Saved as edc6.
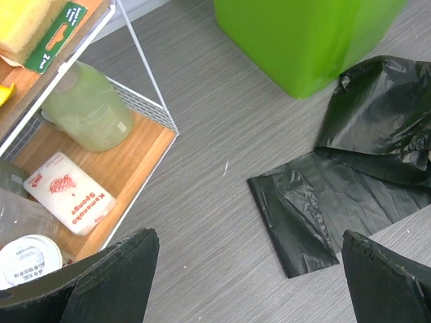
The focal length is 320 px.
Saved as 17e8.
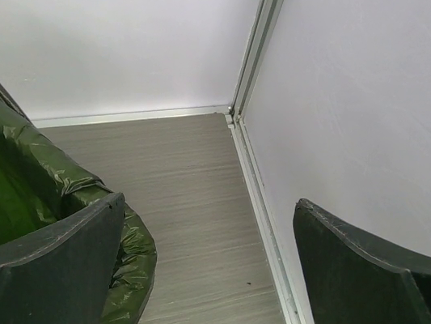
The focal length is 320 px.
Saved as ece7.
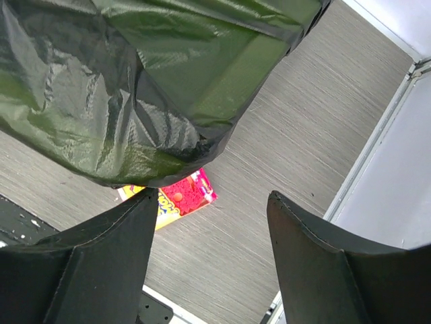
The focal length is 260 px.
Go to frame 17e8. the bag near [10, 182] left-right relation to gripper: Left.
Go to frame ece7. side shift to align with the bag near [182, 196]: 5.6 centimeters left.
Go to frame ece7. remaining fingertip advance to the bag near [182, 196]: 15.9 centimeters.
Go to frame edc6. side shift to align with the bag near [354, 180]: 15.8 centimeters right.
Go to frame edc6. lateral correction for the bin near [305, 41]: 6.8 centimeters right.
